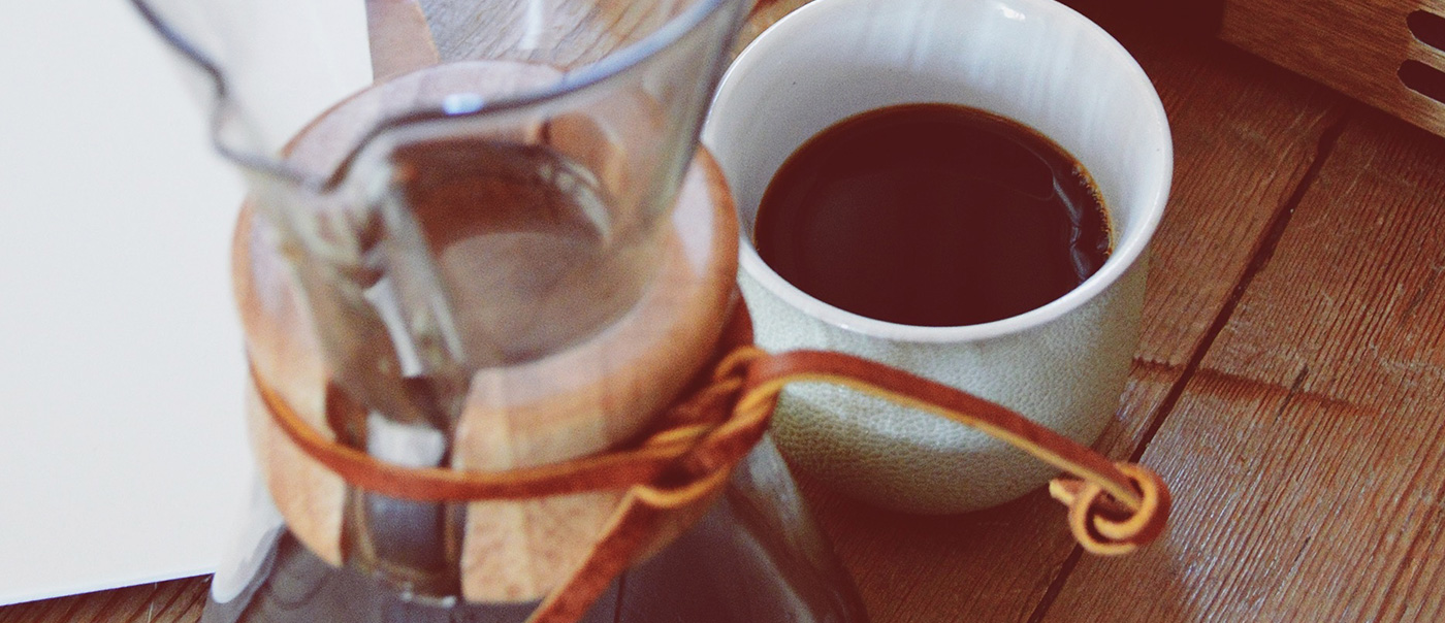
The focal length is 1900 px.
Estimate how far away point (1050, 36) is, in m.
0.363
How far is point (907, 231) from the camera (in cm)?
38.5
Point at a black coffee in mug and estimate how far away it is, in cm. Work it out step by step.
Position in the image: (931, 217)
Edge pixels: (758, 215), (1108, 223)
Span in the image = sqrt((1108 - 758)^2 + (223 - 215)^2) = 350 px
Physical span ≈ 7.1 cm
Distance from the camera = focal length * physical span / span in the image = 1900 * 7.1 / 350 = 38.5 cm
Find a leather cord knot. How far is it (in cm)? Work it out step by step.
Position in the image: (1112, 514)
Edge pixels: (1055, 499), (1167, 511)
Span in the image = sqrt((1167 - 1055)^2 + (511 - 499)^2) = 113 px
Physical span ≈ 1.7 cm
Distance from the camera = focal length * physical span / span in the image = 1900 * 1.7 / 113 = 28.6 cm
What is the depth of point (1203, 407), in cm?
39.5
